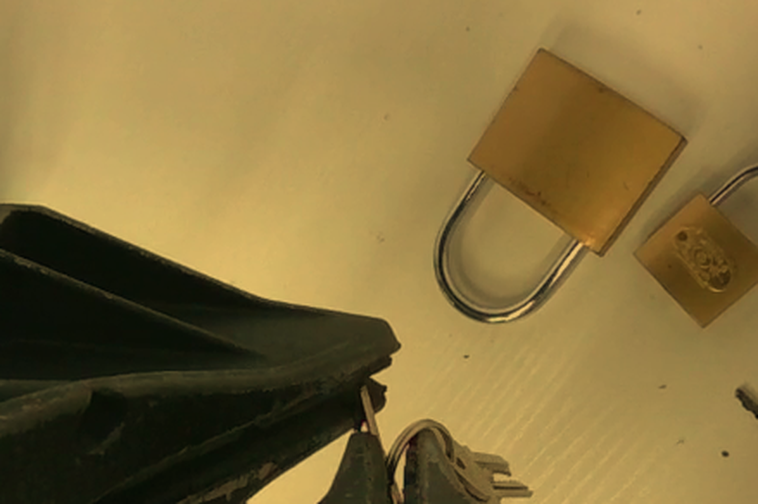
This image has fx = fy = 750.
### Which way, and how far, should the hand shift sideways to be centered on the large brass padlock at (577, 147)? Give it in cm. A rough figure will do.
right 6 cm

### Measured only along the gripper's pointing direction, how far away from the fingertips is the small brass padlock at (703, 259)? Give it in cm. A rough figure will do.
about 11 cm

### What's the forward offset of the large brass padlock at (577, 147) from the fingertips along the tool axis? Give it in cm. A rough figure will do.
about 15 cm

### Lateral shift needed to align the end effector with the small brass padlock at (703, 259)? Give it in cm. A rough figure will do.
right 10 cm

